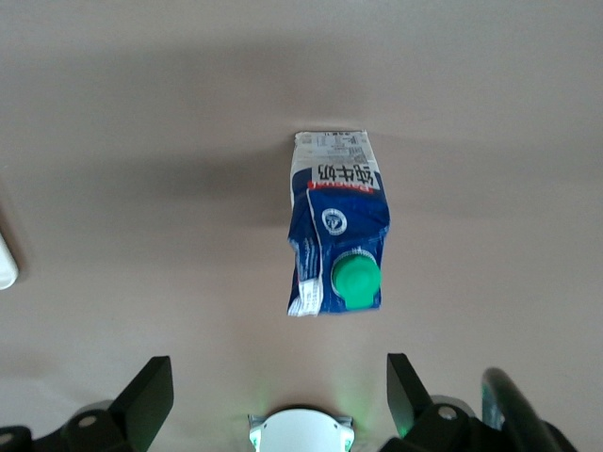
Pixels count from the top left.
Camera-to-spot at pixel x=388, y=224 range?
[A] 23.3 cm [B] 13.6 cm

A

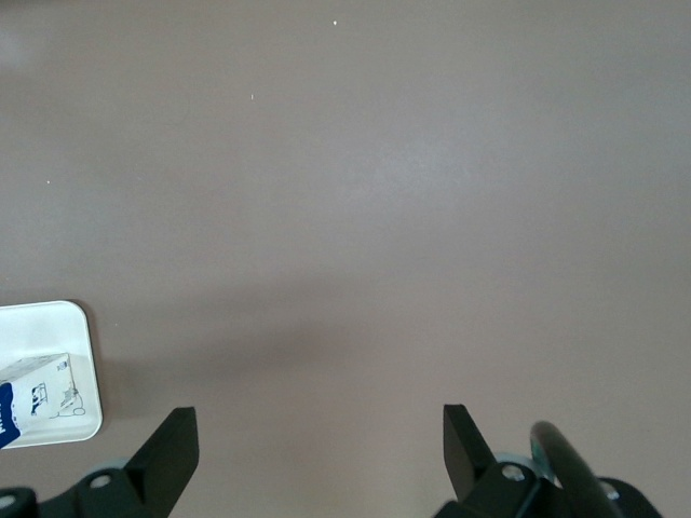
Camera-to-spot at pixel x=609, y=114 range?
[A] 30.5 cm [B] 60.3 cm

B

